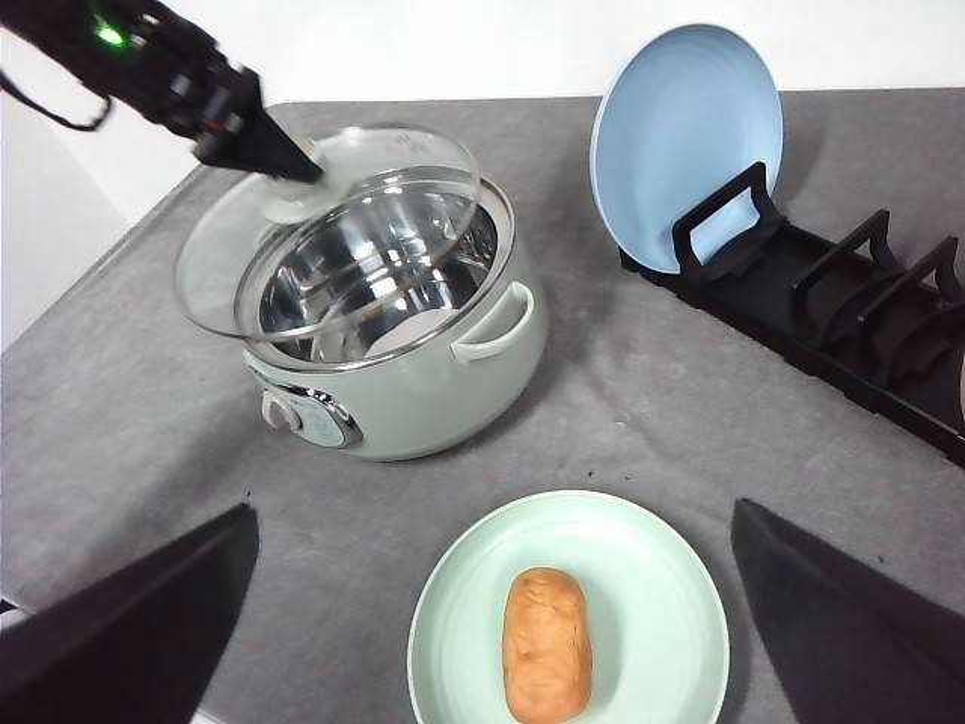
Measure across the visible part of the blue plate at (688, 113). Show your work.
Actual size ≈ 18.7 cm
Edges: (600, 212), (765, 68)
Size in the image = sqrt((765 - 600)^2 + (212 - 68)^2) = 219 px
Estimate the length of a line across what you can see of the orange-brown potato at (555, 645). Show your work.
Actual size ≈ 5.1 cm
Edges: (502, 645), (590, 645)
Size in the image = 590 - 502 = 88 px
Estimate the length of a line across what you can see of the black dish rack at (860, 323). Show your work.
Actual size ≈ 12.9 cm
Edges: (789, 363), (880, 210)
Size in the image = sqrt((880 - 789)^2 + (363 - 210)^2) = 178 px
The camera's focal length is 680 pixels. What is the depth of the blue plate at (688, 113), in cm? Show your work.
Depth = focal length * actual size / size in the image = 680 * 18.7 / 219 = 58.1 cm
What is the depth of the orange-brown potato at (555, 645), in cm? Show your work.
Depth = focal length * actual size / size in the image = 680 * 5.1 / 88 = 39.4 cm
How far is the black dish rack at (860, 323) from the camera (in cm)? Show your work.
Depth = focal length * actual size / size in the image = 680 * 12.9 / 178 = 49.3 cm
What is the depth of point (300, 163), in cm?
53.6
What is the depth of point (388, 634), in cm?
48.2
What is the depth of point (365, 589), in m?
0.510
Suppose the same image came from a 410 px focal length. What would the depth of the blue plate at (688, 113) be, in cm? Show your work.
Depth = focal length * actual size / size in the image = 410 * 18.7 / 219 = 35.0 cm
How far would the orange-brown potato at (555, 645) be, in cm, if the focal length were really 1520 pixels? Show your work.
Depth = focal length * actual size / size in the image = 1520 * 5.1 / 88 = 88.1 cm
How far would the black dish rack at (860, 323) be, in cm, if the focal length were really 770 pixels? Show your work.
Depth = focal length * actual size / size in the image = 770 * 12.9 / 178 = 55.8 cm
